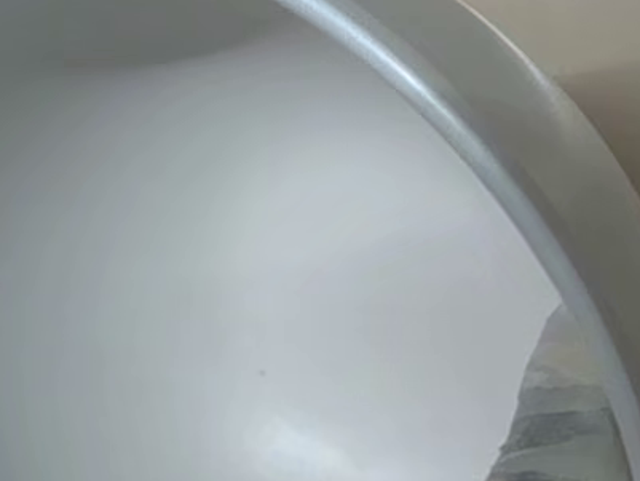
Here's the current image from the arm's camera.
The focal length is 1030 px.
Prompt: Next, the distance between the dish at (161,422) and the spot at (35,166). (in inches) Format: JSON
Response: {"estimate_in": 2}

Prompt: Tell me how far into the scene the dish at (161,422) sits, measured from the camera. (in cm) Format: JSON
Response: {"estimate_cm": 19}

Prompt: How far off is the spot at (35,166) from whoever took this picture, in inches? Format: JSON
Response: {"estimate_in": 7}

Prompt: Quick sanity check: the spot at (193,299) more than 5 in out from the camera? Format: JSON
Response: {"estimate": true}

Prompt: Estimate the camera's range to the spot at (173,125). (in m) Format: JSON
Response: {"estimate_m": 0.18}

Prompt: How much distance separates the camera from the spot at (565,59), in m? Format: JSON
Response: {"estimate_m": 0.18}

